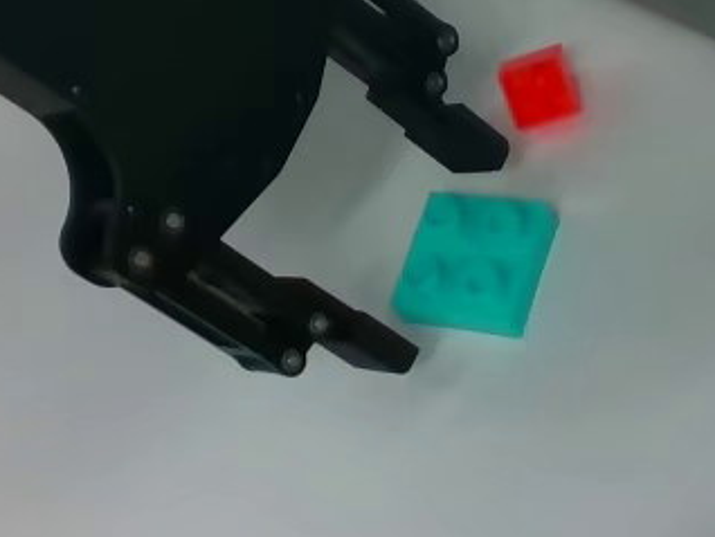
Between the point at (475, 48) and the point at (243, 32), which is at greater depth?
[a] the point at (475, 48)
[b] the point at (243, 32)
a
Can you tell me whether the point at (138, 389) or the point at (264, 79) is closer to the camera?
[a] the point at (264, 79)
[b] the point at (138, 389)
a
Which is further off, the point at (142, 320) or the point at (405, 454)?
[a] the point at (405, 454)
[b] the point at (142, 320)
b
